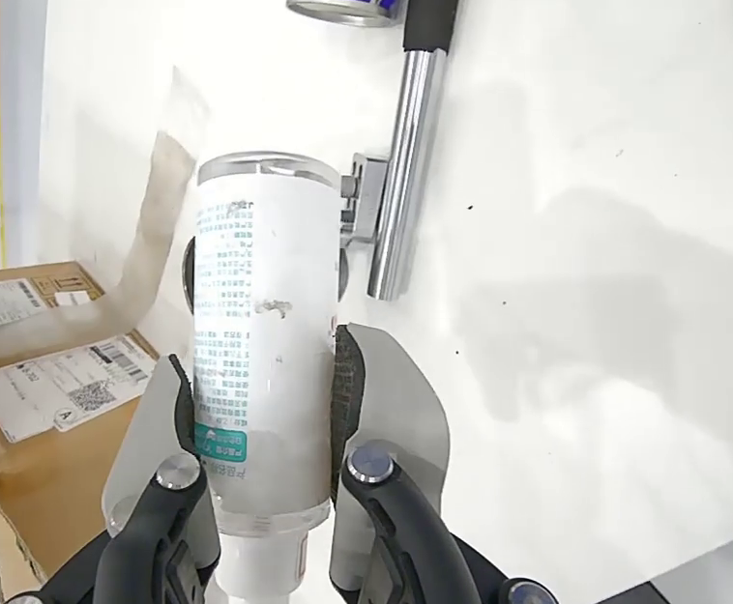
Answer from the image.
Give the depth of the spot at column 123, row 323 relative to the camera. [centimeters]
About 39.4 centimeters.
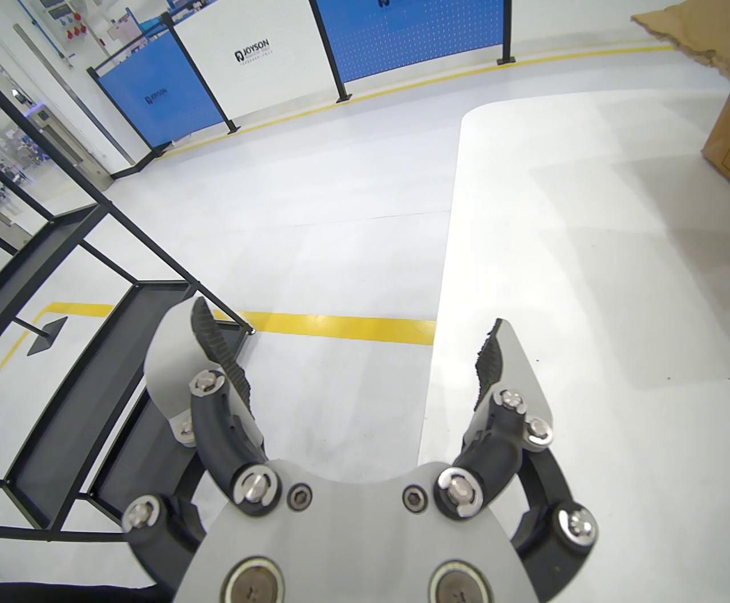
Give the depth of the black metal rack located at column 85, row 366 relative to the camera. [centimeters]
About 85.4 centimeters.
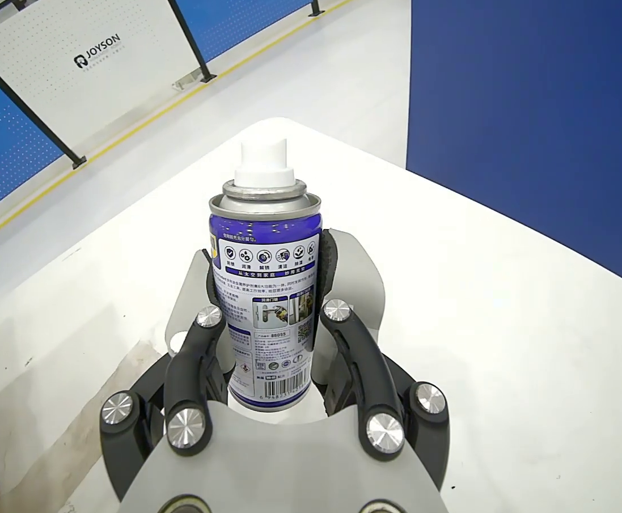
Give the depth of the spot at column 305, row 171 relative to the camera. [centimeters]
About 32.6 centimeters.
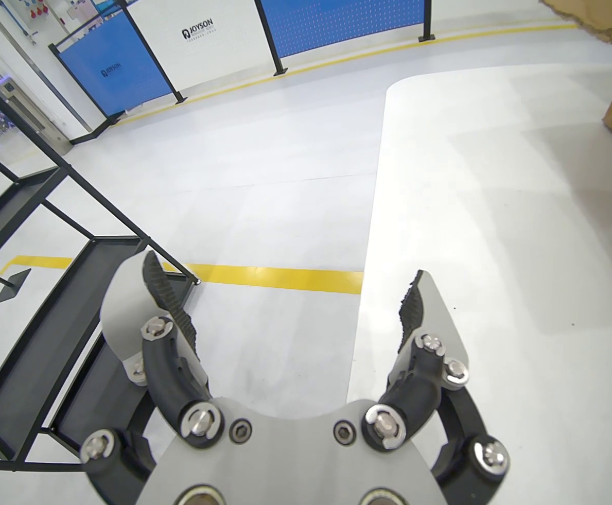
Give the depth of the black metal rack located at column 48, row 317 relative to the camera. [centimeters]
About 77.0 centimeters.
